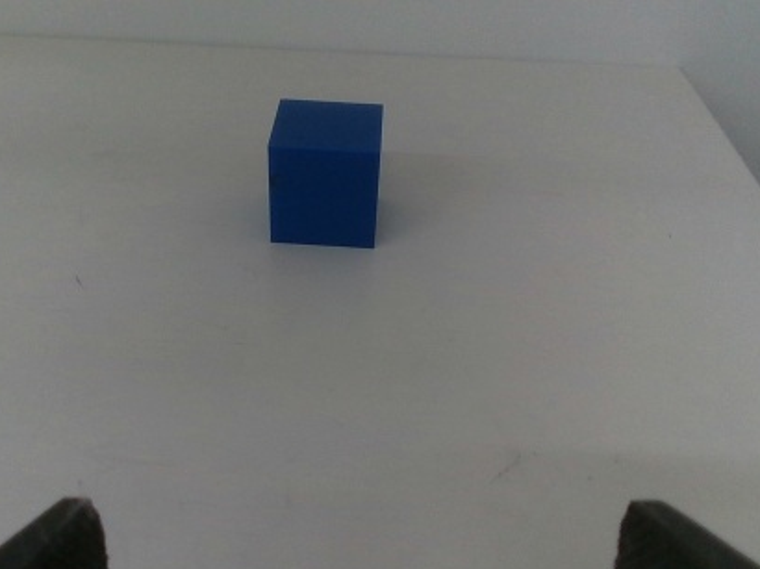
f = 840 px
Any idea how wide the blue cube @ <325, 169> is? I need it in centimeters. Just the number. 5.0
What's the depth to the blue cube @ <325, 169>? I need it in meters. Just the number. 0.384
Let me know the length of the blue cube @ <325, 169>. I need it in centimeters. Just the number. 7.2
